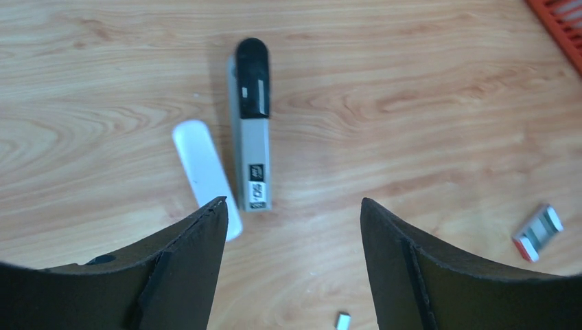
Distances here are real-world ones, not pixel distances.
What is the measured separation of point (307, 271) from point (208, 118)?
0.18 meters

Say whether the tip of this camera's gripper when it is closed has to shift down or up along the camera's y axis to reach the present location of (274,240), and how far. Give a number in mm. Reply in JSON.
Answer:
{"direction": "down", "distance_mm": 56}

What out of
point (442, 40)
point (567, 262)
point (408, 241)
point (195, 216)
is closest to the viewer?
point (408, 241)

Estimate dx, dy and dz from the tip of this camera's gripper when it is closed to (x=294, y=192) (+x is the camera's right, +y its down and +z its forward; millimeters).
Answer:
(0, 8, 155)

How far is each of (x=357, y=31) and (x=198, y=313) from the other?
1.024 feet

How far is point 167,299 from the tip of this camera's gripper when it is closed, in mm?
81

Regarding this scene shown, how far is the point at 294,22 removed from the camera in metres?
0.30

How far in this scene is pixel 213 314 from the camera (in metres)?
0.28

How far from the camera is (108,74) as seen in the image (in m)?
0.26

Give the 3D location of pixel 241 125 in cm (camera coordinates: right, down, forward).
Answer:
(-4.4, -3.4, 24.2)

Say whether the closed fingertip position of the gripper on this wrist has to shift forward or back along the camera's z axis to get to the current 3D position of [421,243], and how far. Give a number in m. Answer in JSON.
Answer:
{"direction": "back", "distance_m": 0.059}

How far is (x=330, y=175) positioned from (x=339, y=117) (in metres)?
0.06

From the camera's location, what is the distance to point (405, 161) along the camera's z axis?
1.110 ft

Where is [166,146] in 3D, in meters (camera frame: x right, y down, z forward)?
(-0.120, -0.020, 0.272)

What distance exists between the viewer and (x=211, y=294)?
0.12 meters

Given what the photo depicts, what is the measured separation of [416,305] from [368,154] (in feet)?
0.83

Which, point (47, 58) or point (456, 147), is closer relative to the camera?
point (47, 58)

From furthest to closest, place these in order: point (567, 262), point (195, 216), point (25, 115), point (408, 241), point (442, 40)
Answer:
point (567, 262)
point (442, 40)
point (25, 115)
point (195, 216)
point (408, 241)

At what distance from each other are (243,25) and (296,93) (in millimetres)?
83

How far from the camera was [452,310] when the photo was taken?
0.06 meters

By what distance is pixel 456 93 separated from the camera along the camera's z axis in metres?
0.36

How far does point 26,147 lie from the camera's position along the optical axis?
243 mm

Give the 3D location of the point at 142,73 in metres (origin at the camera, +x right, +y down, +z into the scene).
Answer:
(-0.139, -0.085, 0.266)

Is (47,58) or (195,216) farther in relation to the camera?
(47,58)

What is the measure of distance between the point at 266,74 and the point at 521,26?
36.8 centimetres

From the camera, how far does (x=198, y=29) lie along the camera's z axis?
0.914 feet

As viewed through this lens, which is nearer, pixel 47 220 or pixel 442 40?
pixel 47 220
